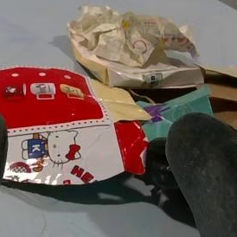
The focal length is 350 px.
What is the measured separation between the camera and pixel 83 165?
211 mm

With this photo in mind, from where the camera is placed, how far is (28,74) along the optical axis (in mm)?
269

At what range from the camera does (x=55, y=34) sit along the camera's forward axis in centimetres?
42.5

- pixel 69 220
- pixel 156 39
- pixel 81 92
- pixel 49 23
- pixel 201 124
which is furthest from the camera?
pixel 49 23

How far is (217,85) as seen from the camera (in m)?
0.322

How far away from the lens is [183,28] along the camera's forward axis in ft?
1.331

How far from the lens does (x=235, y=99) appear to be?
30.0 centimetres

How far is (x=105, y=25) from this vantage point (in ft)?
1.269

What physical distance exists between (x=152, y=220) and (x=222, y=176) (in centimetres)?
14.9

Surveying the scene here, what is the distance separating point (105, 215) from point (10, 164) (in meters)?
0.064

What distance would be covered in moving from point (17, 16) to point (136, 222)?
339 mm

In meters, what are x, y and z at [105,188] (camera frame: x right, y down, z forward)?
(-0.009, 0.046, 0.233)

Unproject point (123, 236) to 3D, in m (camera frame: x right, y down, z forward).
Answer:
(0.002, 0.067, 0.205)

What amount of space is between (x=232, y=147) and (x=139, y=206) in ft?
0.505

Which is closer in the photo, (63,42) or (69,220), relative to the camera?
(69,220)

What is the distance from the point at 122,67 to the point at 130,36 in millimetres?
38

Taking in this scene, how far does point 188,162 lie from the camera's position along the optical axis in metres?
0.097

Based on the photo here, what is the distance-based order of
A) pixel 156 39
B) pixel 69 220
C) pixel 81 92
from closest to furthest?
pixel 69 220
pixel 81 92
pixel 156 39

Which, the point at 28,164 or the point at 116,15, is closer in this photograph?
the point at 28,164

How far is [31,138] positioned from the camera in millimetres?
220

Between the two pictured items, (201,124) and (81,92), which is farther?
(81,92)

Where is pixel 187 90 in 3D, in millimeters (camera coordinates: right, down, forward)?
(62, -26, 330)

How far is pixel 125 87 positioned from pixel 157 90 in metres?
0.032
